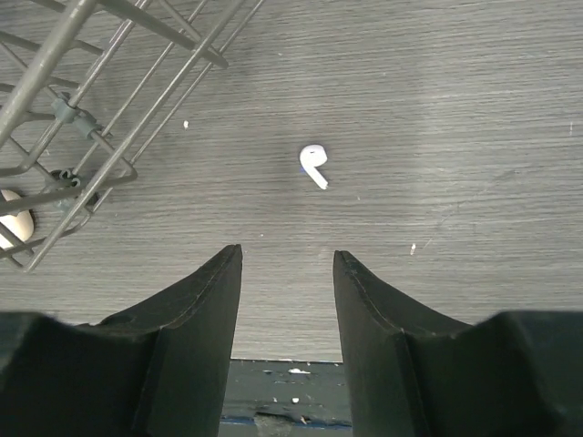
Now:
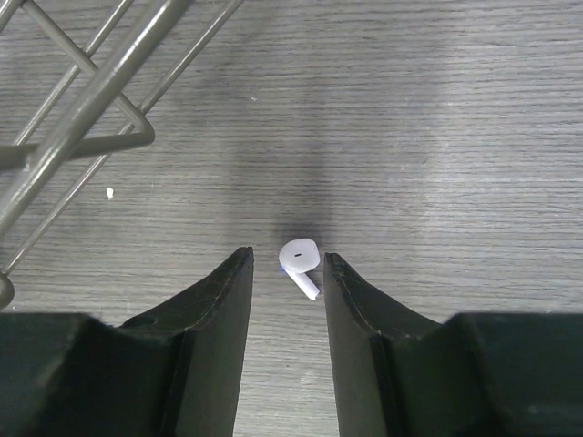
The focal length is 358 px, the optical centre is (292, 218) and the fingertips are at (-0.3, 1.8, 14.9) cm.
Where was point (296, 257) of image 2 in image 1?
[311, 154]
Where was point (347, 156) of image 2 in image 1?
[342, 87]
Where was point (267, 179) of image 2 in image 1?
[290, 107]
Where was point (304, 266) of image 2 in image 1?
[316, 161]
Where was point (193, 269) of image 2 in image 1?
[241, 175]
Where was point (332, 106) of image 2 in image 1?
[330, 55]
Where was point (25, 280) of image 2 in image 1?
[125, 193]
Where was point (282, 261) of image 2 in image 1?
[302, 160]
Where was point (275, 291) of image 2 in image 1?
[298, 187]
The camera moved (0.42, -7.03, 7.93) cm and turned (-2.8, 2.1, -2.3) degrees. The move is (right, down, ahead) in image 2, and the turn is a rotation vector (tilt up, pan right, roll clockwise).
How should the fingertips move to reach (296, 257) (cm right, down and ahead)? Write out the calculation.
Same point in image 1: (311, 154)
Lens distortion: small
Without the rotation = (311, 154) rotated by (2.8, -2.1, 2.3) degrees = (301, 136)
Shift in y = 136 - 257 = -121 px
Pixels from centre = 136 - 218 = -82 px
Depth = (focal length * move down - pixels from centre * move ahead) / shift = (358 * (-7.03) - (-82) * 7.93) / (-121) = (-2516.74 - (-650.26)) / (-121) = -1866.48 / (-121) = 15.4 cm
Right of the camera = (x - centre x) * depth / focal length = (296 - 292) * 15.4 / 358 = 0.2 cm
Down from the camera = (y - centre y) * depth / focal length = (257 - 218) * 15.4 / 358 = 1.7 cm
Offset = (right, down, depth) - fingertips = (0.2, 1.7, 15.4) - (-0.3, 1.8, 14.9) = (0.5, -0.1, 0.5) cm
Would closing now pinch that exact spot? yes
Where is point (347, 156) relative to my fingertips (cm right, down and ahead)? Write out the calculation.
Same point in image 1: (342, 87)
Lens distortion: small
Without the rotation = (342, 87) rotated by (2.8, -2.1, 2.3) degrees = (335, 69)
Shift in y = 69 - 156 = -87 px
Pixels from centre = 69 - 218 = -149 px
Depth = (focal length * move down - pixels from centre * move ahead) / shift = (358 * (-7.03) - (-149) * 7.93) / (-87) = (-2516.74 - (-1181.57)) / (-87) = -1335.17 / (-87) = 15.3 cm
Right of the camera = (x - centre x) * depth / focal length = (347 - 292) * 15.3 / 358 = 2.4 cm
Down from the camera = (y - centre y) * depth / focal length = (156 - 218) * 15.3 / 358 = -2.6 cm
Offset = (right, down, depth) - fingertips = (2.4, -2.6, 15.3) - (-0.3, 1.8, 14.9) = (2.7, -4.4, 0.4) cm
Would closing now pinch that exact spot? no
